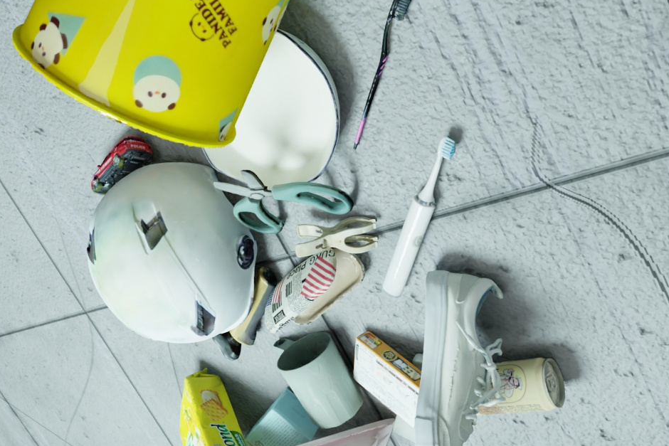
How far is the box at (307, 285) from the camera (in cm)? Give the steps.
Endpoints: (266, 329), (353, 254)
Physical size: about 14.7 cm
Size in the image = sqrt((353 - 266)^2 + (329 - 254)^2) = 115 px
Focal length: about 650 px
Depth = focal length * physical size / size in the image = 650 * 14.7 / 115 = 83.1 cm
